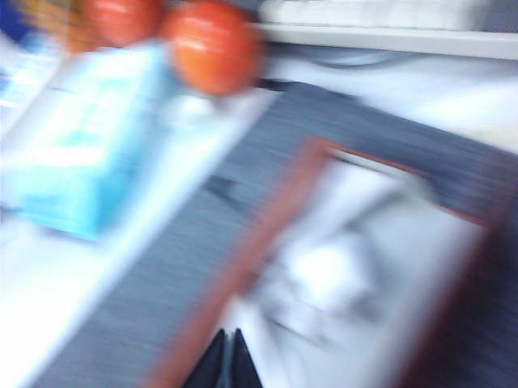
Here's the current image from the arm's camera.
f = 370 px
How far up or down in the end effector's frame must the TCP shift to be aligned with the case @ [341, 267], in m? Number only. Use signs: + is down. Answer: 0.031
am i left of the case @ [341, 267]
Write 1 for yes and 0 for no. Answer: 1
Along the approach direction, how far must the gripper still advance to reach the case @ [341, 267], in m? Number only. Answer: 0.060
